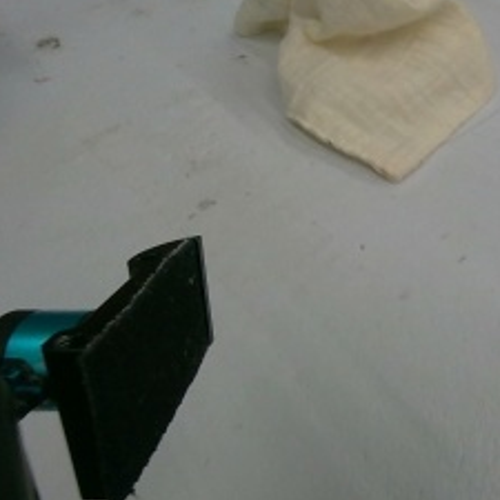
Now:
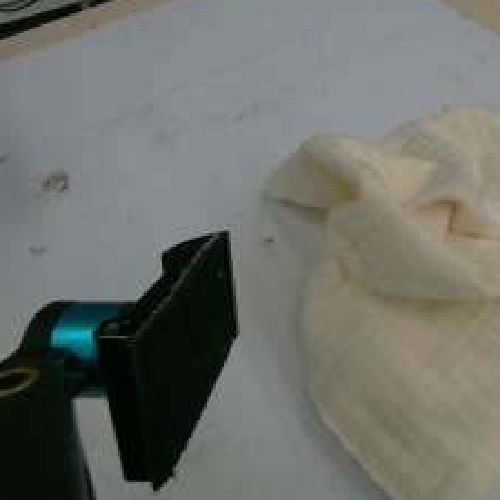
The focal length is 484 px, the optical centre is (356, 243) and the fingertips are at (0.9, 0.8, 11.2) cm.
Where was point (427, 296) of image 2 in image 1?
[369, 28]
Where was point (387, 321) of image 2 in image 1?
[343, 61]
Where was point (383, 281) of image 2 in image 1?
[337, 12]
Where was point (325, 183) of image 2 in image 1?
out of view
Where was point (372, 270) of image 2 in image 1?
[327, 3]
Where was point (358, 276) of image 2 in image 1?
[317, 36]
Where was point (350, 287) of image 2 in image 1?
[311, 47]
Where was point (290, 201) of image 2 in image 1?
[255, 29]
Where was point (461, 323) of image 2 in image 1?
[398, 56]
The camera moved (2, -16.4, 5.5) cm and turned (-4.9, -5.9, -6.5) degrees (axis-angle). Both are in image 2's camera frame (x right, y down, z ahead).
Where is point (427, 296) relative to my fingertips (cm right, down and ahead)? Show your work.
Match in image 1: (369, 28)
Lens distortion: small
Corrected for the turn = (369, 28) rotated by (4.9, 5.9, 6.5) degrees = (449, -20)
Disparity in y = -20 - 296 = -316 px
Pixels from centre = -20 - 243 = -263 px
Depth = (focal length * move down - pixels from centre * move ahead) / disparity = (484 * (-16.4) - (-263) * 5.5) / (-316) = (-7937.6 - (-1446.5)) / (-316) = -6491.1 / (-316) = 20.5 cm
Right of the camera = (x - centre x) * depth / focal length = (427 - 356) * 20.5 / 484 = 3.0 cm
Down from the camera = (y - centre y) * depth / focal length = (296 - 243) * 20.5 / 484 = 2.2 cm
From the fingertips = (right, down, depth) - fingertips = (3.0, 2.2, 20.5) - (0.9, 0.8, 11.2) = (2.1, 1.4, 9.3) cm
Between the fingers? no
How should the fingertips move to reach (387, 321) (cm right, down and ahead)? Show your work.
Match in image 1: (343, 61)
Lens distortion: small
Corrected for the turn = (343, 61) rotated by (4.9, 5.9, 6.5) degrees = (417, 14)
Disparity in y = 14 - 321 = -307 px
Pixels from centre = 14 - 243 = -229 px
Depth = (focal length * move down - pixels from centre * move ahead) / disparity = (484 * (-16.4) - (-229) * 5.5) / (-307) = (-7937.6 - (-1259.5)) / (-307) = -6678.1 / (-307) = 21.8 cm
Right of the camera = (x - centre x) * depth / focal length = (387 - 356) * 21.8 / 484 = 1.4 cm
Down from the camera = (y - centre y) * depth / focal length = (321 - 243) * 21.8 / 484 = 3.5 cm
From the fingertips = (right, down, depth) - fingertips = (1.4, 3.5, 21.8) - (0.9, 0.8, 11.2) = (0.5, 2.7, 10.6) cm
Between the fingers? no
